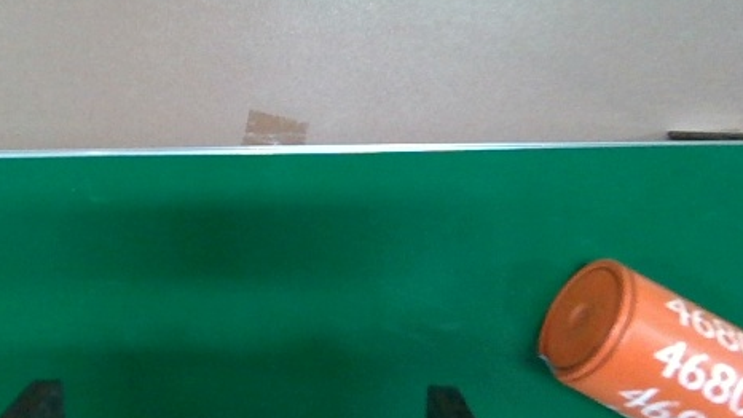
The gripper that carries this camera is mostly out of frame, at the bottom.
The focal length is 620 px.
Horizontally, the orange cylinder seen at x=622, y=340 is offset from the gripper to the right.
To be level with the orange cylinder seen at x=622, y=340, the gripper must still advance 2.9 cm.
